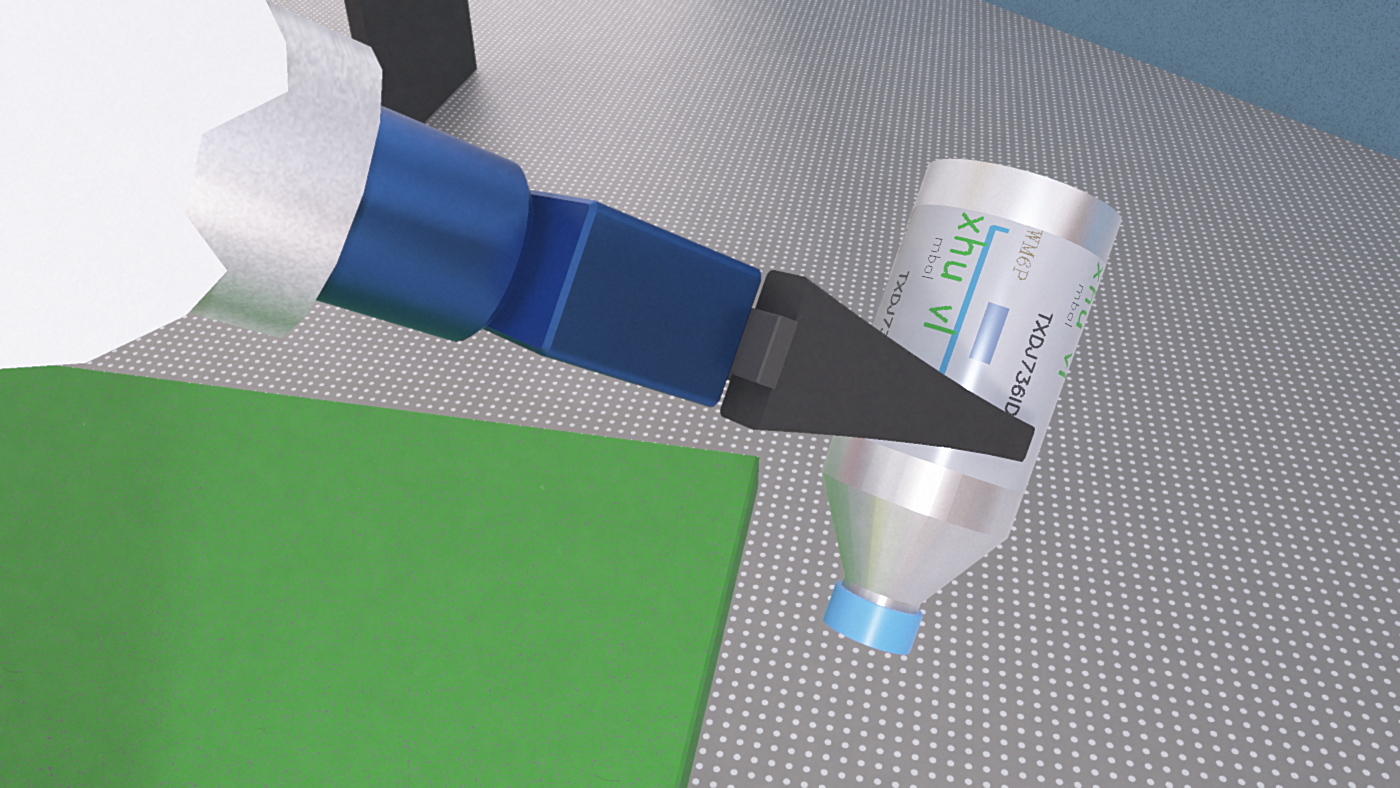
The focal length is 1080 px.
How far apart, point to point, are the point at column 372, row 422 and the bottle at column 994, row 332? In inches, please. 18.8
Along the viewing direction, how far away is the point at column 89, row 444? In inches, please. 26.6
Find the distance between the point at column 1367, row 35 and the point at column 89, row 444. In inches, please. 120.7
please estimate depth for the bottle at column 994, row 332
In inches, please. 12.6
